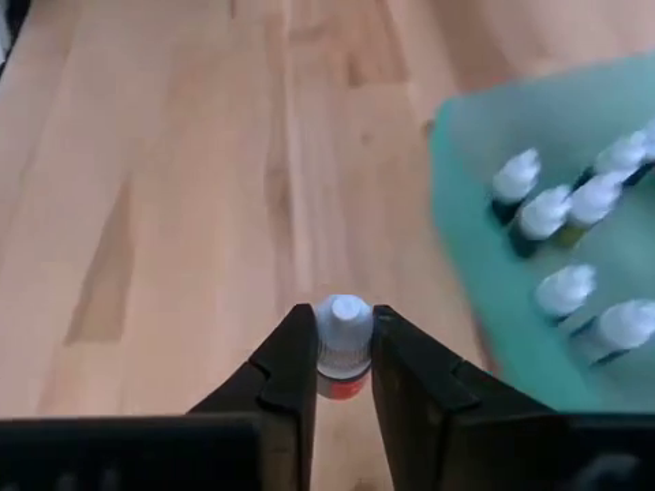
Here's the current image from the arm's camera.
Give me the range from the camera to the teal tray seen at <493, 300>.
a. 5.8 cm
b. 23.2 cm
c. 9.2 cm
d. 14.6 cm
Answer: b.
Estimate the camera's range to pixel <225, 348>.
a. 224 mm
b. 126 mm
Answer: a.
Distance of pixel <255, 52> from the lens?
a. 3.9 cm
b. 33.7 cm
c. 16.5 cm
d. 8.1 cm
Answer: b.
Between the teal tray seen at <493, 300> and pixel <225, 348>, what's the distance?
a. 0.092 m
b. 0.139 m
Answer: b.
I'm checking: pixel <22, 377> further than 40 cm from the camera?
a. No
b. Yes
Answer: a.
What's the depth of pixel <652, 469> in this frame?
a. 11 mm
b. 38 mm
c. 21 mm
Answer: b.
